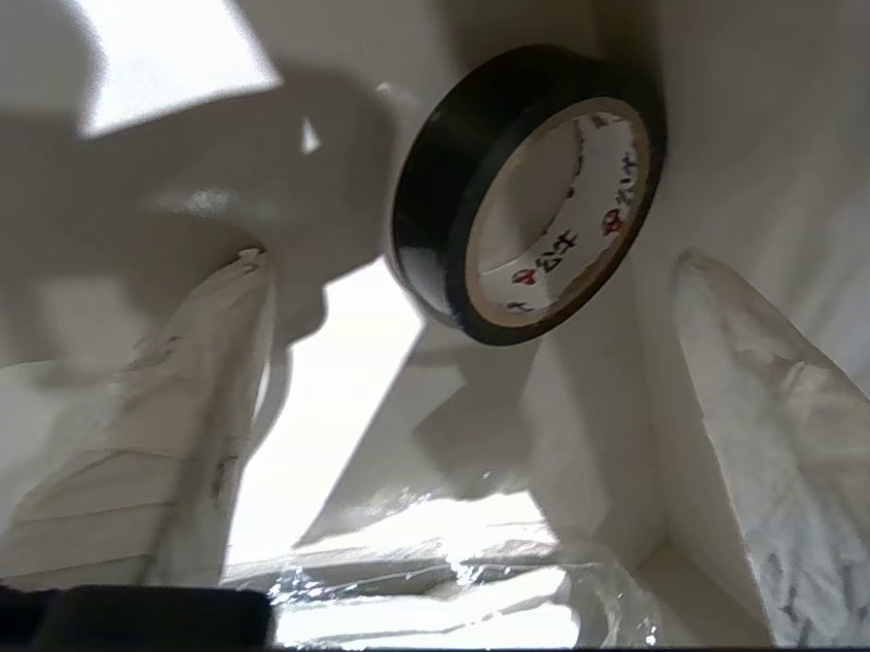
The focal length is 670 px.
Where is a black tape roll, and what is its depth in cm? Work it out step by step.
Position in the image: (541, 87)
Opposite edges: (455, 325), (591, 59)
Size in pixels = √((591 - 455)² + (325 - 59)²) = 299 px
Real size ≈ 6.0 cm
Depth = focal length × real size / size in pixels = 670 × 6.0 / 299 = 13.4 cm
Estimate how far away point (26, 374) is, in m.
0.112
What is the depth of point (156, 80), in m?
0.103
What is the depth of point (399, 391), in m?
0.170
